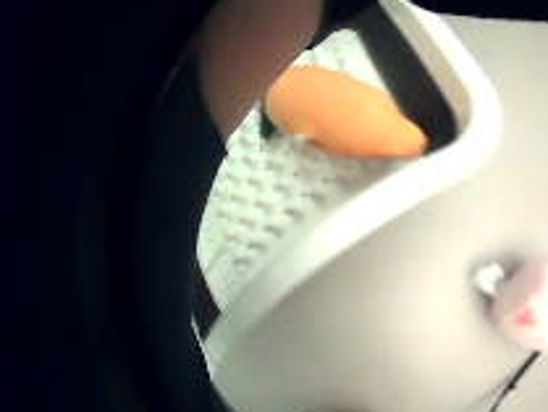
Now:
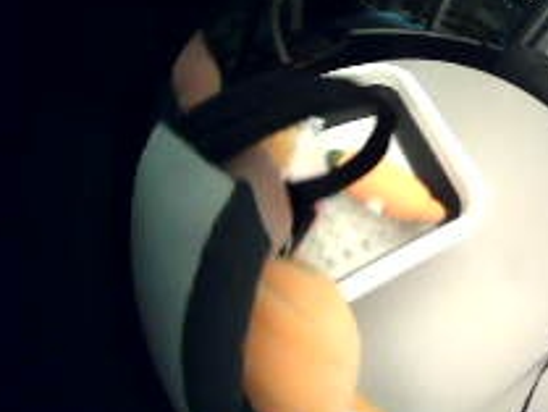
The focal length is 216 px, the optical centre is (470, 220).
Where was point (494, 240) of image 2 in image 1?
[510, 180]
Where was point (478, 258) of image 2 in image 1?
[489, 204]
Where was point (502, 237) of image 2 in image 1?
[520, 178]
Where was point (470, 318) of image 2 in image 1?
[475, 284]
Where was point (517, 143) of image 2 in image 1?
[541, 67]
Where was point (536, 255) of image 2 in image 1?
out of view
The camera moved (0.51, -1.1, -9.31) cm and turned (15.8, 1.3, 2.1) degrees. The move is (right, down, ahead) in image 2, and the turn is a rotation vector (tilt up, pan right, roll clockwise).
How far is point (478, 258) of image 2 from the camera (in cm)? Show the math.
Match in image 1: (489, 204)
Lens distortion: small
With the camera's turn undone = (489, 204) rotated by (-15.8, -1.3, -2.1) degrees = (485, 264)
Shift in x = 485 − 478 = 7 px, too small to triangulate
Estimated depth ≈ 36.5 cm
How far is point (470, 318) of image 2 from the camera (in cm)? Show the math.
Match in image 1: (475, 284)
Lens distortion: too large to triangulate
Estimated depth ≈ 32.2 cm
